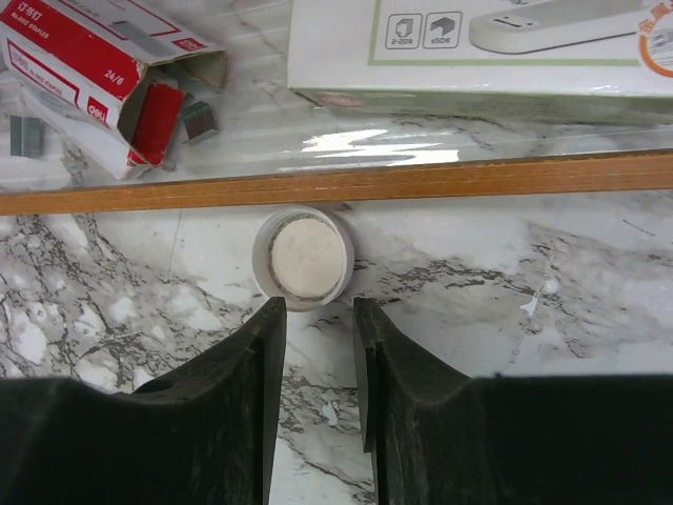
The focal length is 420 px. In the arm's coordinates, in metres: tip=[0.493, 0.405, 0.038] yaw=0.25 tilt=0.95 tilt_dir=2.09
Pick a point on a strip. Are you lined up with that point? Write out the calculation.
Strip: pixel (625, 170)
Spot straight below the gripper: (328, 302)
Gap right in the image ≈ 0.090 m
Gap up in the image ≈ 0.038 m
Image right, in the arm's axes = (cos(yaw), sin(yaw)) = (cos(0.25), sin(0.25)) = (0.969, 0.247)
Image up, in the arm's axes = (-sin(yaw), cos(yaw)) = (-0.247, 0.969)
Move = gap right × image right + gap up × image up = 0.090 × (0.969, 0.247) + 0.038 × (-0.247, 0.969) = (0.078, 0.059) m
Target = tip + move = (0.493, 0.405) + (0.078, 0.059) = (0.571, 0.464) m
Distance to move = √(0.078² + 0.059²) = 0.098 m
Lined up (within 0.02 m)? 0.098 ≥ 0.02, so no
